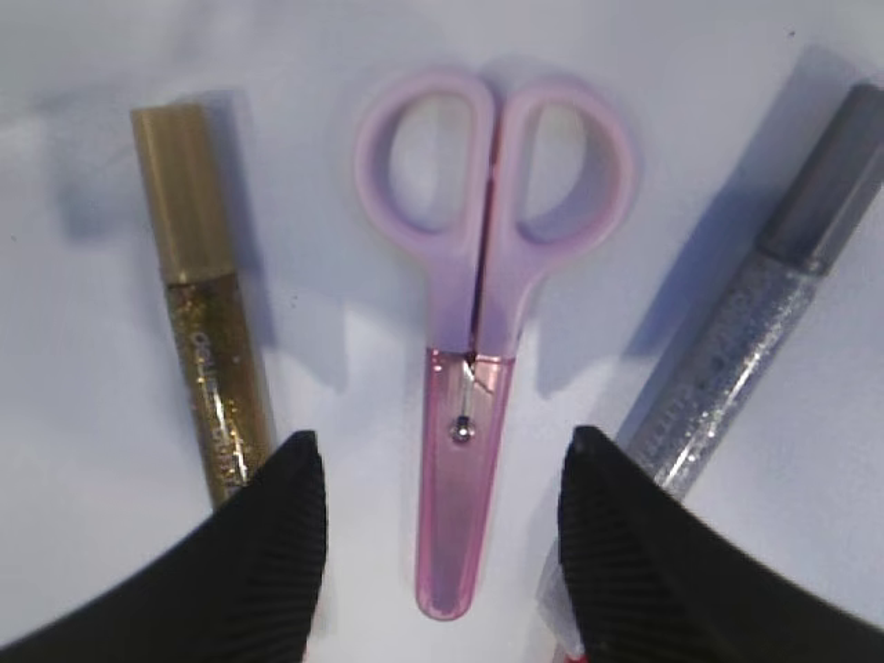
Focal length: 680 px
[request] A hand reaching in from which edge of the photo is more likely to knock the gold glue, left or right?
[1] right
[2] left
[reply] [2] left
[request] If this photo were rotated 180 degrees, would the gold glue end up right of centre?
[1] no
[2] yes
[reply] [2] yes
